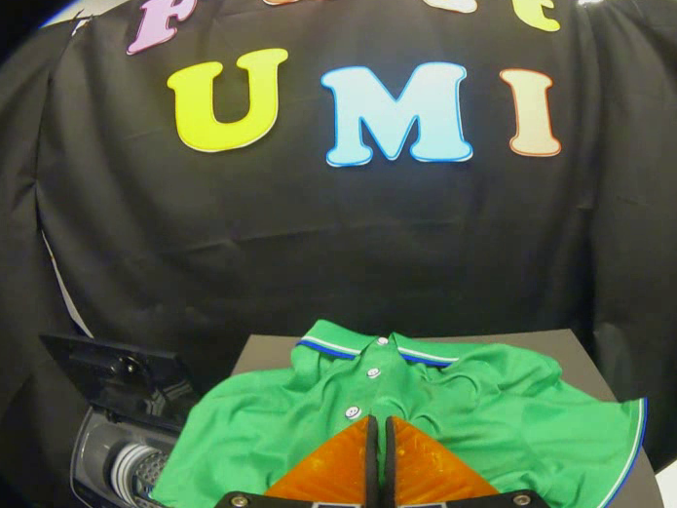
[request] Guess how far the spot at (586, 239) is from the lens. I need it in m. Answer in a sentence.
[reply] Measured from the camera, the spot at (586, 239) is 0.733 m away.
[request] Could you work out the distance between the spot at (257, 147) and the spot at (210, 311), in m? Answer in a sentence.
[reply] In the real scene, the spot at (257, 147) and the spot at (210, 311) are separated by 0.537 m, point to point.
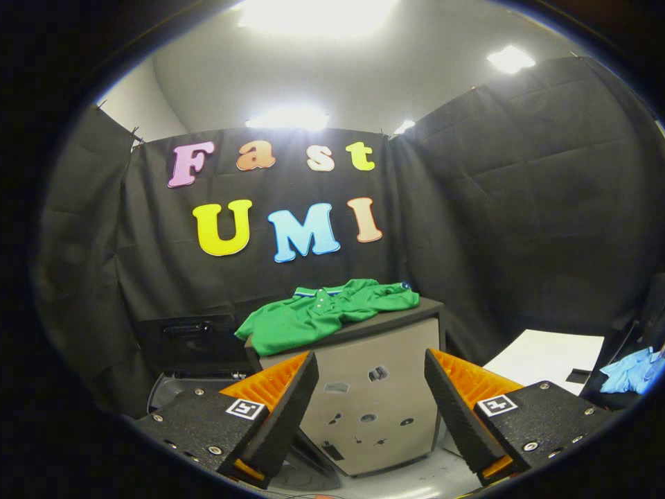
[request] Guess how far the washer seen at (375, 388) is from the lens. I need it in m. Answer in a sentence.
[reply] Measured from the camera, the washer seen at (375, 388) is 0.386 m away.
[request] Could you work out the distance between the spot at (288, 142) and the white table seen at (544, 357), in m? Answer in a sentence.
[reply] In the real scene, the spot at (288, 142) and the white table seen at (544, 357) are separated by 1.783 m, point to point.
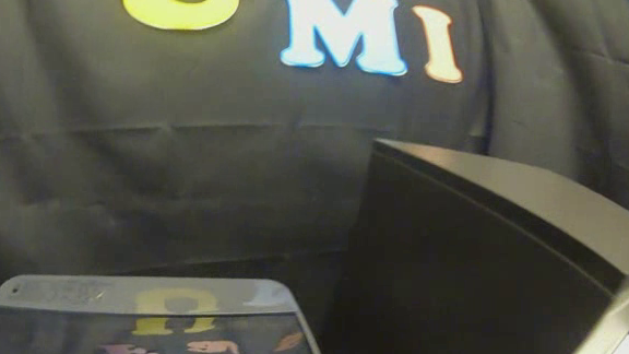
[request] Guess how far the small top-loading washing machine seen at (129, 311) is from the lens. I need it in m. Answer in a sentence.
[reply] Measured from the camera, the small top-loading washing machine seen at (129, 311) is 0.323 m away.
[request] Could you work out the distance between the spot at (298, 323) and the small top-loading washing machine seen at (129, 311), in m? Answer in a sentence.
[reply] In the real scene, the spot at (298, 323) and the small top-loading washing machine seen at (129, 311) are separated by 0.191 m, point to point.
